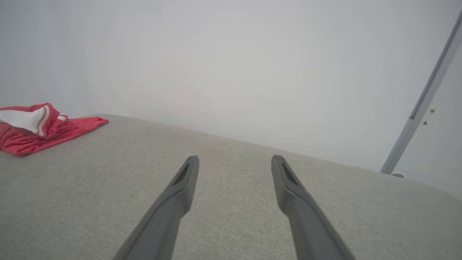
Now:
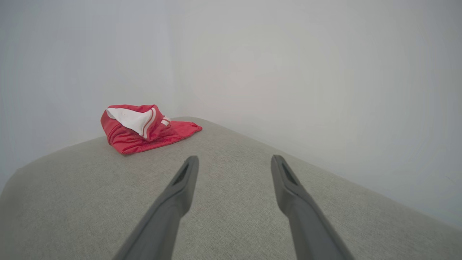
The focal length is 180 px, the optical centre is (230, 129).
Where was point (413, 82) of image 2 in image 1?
[267, 58]
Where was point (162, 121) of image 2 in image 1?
[58, 117]
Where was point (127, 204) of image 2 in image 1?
[29, 193]
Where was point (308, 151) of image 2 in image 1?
[214, 125]
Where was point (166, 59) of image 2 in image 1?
[61, 59]
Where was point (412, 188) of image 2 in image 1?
[284, 135]
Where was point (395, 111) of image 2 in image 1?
[261, 81]
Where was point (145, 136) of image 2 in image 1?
[42, 134]
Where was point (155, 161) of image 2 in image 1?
[56, 155]
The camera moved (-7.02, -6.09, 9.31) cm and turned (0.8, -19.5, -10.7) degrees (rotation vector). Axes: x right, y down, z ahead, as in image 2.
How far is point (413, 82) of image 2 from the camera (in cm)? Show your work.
In image 1: (267, 58)
Lens distortion: too large to triangulate
Depth by eye: about 35.2 cm
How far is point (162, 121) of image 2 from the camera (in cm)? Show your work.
In image 1: (58, 117)
Lens distortion: too large to triangulate
Depth by eye: about 41.2 cm
